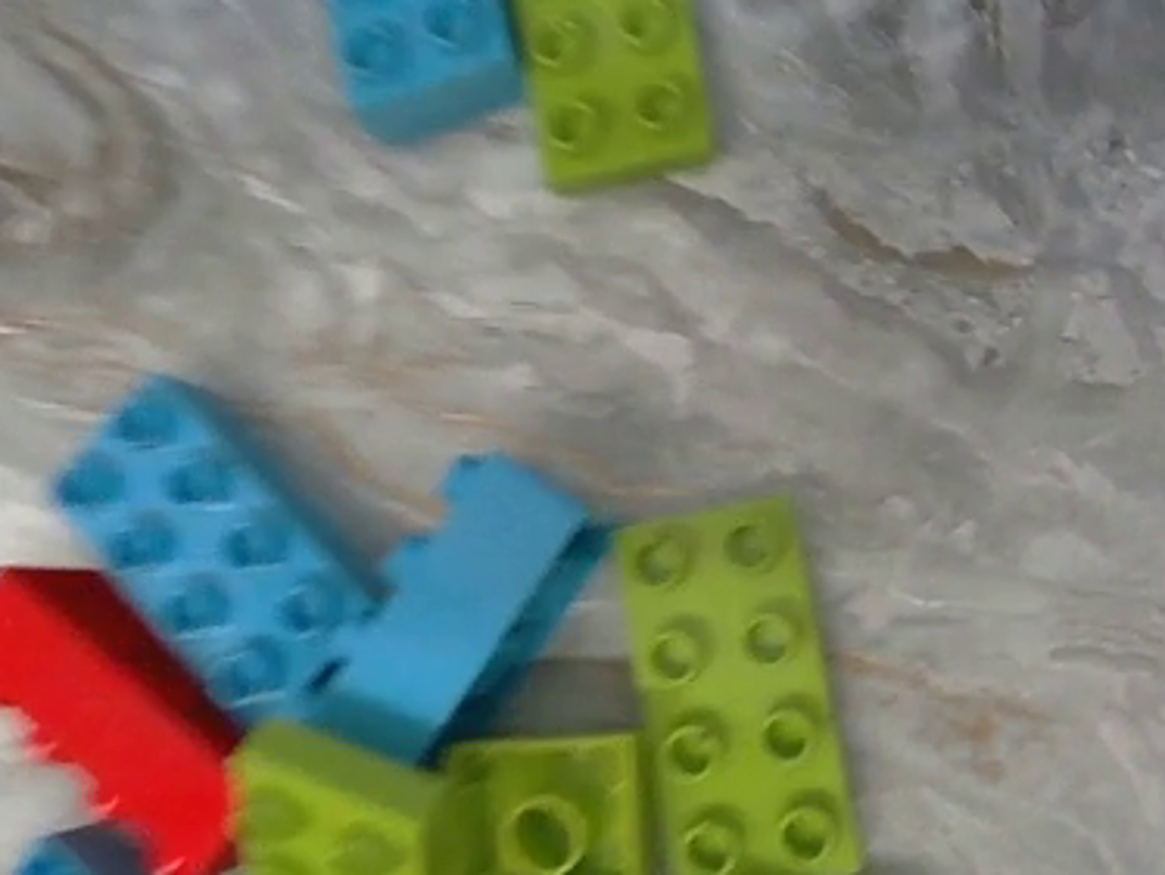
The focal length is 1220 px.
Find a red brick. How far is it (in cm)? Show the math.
Pixel: (95, 702)
Edges: (66, 766), (174, 659)
Apparent size = sqrt((174 - 66)**2 + (766 - 659)**2) = 152 px
Actual size ~ 2.5 cm
Distance from the camera = focal length * actual size / apparent size = 1220 * 2.5 / 152 = 20.1 cm
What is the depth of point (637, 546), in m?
0.207
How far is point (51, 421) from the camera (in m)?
0.248
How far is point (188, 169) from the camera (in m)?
0.248
